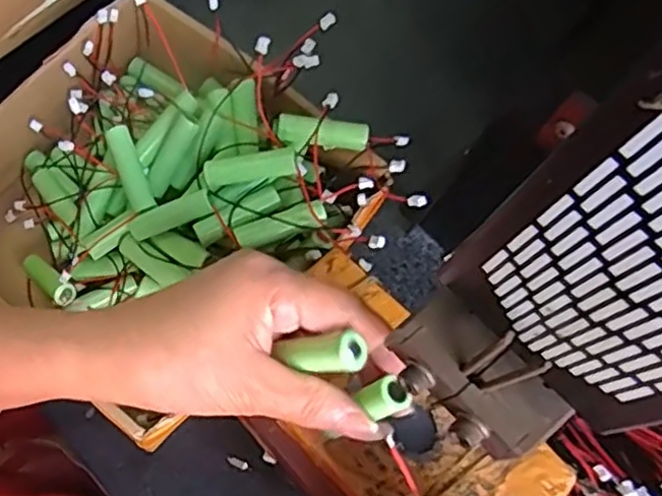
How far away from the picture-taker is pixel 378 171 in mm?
399

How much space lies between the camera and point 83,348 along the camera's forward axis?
252 millimetres

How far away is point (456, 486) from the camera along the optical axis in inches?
12.57

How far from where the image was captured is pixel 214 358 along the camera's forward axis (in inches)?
9.93

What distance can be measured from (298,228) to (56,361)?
0.508 feet

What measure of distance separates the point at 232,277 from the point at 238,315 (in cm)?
1.6

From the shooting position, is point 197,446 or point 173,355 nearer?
point 173,355

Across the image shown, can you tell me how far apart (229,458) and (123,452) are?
0.063 meters

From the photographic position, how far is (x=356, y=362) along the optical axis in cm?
26.4

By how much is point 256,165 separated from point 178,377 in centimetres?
15.1

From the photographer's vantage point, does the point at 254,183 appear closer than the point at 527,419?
No

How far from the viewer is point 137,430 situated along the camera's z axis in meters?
0.327

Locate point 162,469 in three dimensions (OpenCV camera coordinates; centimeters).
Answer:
(-9.9, 13.1, 38.7)

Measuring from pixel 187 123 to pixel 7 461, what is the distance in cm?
25.8

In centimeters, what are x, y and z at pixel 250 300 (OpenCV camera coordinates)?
(-3.1, 2.0, 25.8)

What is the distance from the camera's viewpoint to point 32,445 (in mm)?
435

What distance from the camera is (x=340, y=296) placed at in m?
0.268

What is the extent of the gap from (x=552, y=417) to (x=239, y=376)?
4.10 inches

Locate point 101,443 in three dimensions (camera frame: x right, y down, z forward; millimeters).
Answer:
(-137, 118, 388)

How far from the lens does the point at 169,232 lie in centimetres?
37.5
